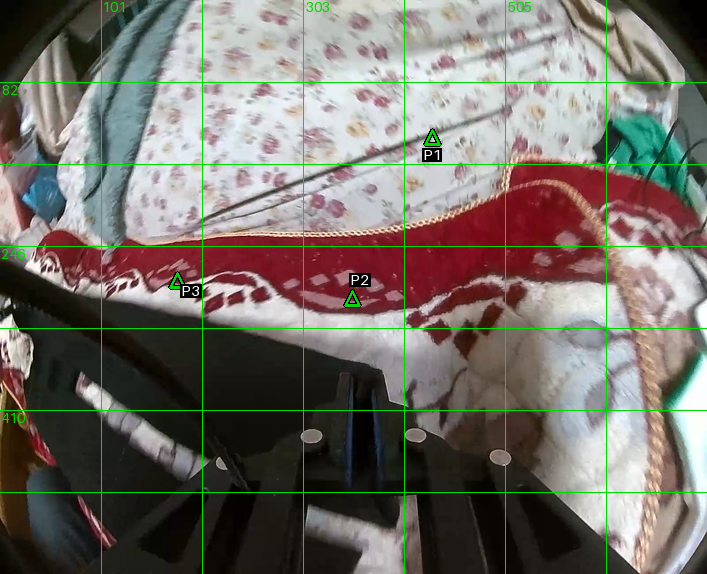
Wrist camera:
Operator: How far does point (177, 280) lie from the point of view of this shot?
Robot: Roughly 306 mm.
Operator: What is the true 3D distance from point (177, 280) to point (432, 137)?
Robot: Roughly 363 mm.
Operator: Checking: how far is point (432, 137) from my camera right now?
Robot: Roughly 254 mm.
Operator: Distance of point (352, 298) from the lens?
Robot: Roughly 270 mm.
